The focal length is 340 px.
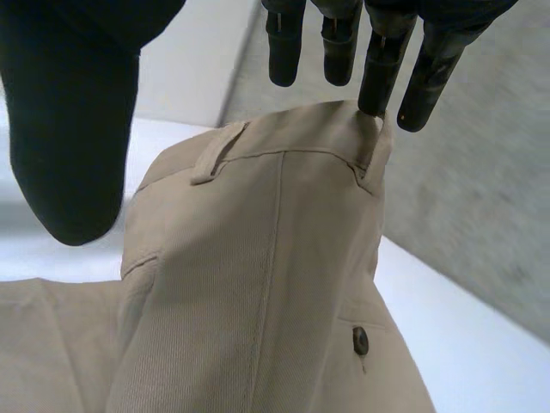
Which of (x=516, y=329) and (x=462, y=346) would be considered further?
(x=516, y=329)

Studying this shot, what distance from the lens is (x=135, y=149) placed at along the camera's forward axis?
1.912ft

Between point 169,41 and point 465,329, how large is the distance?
0.789 meters

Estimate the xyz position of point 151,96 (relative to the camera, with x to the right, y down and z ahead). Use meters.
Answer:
(-0.281, -0.250, 0.789)

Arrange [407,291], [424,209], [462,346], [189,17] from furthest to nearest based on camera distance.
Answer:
[189,17] → [424,209] → [407,291] → [462,346]

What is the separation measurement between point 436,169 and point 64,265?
0.587 m

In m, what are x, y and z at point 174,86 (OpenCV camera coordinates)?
(-0.237, -0.283, 0.816)

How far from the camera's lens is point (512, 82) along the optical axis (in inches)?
20.88

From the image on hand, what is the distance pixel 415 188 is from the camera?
0.636m

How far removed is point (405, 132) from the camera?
64.3cm

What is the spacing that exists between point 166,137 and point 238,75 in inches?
13.06

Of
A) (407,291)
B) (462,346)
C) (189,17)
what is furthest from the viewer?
(189,17)

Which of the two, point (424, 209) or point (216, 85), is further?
point (216, 85)

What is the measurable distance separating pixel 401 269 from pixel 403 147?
0.234 meters

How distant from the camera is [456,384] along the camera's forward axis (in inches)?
13.86

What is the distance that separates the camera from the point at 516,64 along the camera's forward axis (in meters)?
0.526

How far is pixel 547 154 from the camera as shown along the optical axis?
0.506 m

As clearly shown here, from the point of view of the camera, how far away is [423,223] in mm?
629

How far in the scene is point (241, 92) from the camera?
0.929m

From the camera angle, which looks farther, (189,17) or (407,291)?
(189,17)

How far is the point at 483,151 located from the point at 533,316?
27.1 cm

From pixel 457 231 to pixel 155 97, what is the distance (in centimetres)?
70.1

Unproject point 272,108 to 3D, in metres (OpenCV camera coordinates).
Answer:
(0.002, -0.240, 0.858)
